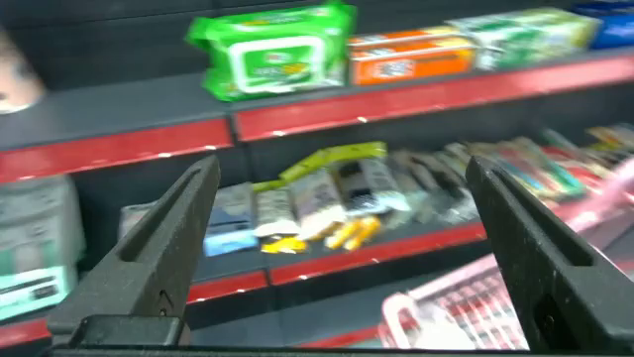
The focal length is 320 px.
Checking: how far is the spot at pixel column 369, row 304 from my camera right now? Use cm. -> 106.9
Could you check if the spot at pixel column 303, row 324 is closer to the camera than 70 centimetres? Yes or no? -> No
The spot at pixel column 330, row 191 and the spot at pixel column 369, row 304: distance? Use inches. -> 19.3
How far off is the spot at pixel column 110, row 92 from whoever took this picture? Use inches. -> 19.9
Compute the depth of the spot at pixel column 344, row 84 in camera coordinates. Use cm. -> 47.4
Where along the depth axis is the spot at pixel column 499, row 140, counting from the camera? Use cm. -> 98.1
